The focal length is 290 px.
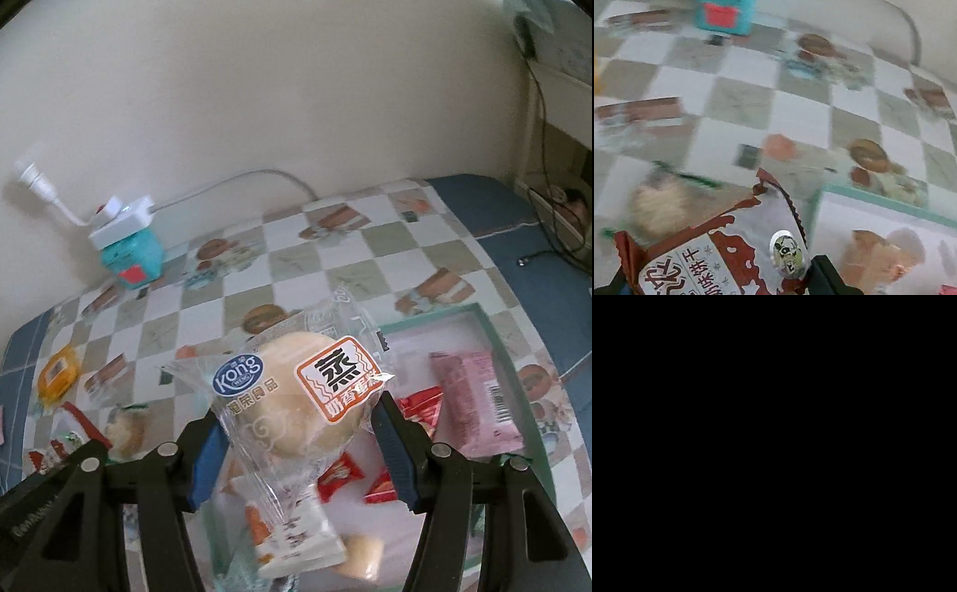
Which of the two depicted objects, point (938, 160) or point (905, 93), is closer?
point (938, 160)

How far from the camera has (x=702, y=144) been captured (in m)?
0.271

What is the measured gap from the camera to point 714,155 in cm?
26.8

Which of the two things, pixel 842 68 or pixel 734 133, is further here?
pixel 842 68

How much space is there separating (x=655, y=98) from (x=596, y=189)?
0.115 meters

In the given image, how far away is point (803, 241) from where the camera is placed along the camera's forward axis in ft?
0.355

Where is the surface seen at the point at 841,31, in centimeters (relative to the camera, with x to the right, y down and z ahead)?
(10.7, -18.0, 42.1)

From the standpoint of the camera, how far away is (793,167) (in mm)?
282

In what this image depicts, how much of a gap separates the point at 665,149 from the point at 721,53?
15.0 centimetres

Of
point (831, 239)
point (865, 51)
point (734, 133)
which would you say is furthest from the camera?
point (865, 51)

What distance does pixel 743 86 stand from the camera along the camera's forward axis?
32.1 cm

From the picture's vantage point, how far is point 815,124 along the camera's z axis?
317 millimetres

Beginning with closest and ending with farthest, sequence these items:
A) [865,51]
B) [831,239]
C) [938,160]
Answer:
1. [831,239]
2. [938,160]
3. [865,51]

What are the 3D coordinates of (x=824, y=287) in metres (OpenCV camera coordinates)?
(0.018, 0.045, 0.088)

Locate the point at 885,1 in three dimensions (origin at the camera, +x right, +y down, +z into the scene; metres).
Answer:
(0.166, -0.214, 0.366)

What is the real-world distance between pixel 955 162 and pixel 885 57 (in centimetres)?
18.6

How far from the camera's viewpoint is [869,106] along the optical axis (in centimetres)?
35.5

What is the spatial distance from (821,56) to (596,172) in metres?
0.311

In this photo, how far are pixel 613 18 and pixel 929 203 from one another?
1.574 ft

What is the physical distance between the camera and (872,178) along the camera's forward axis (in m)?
0.300

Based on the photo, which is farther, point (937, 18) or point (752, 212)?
point (937, 18)

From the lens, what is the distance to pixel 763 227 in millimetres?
105

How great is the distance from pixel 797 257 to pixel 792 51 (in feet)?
1.042
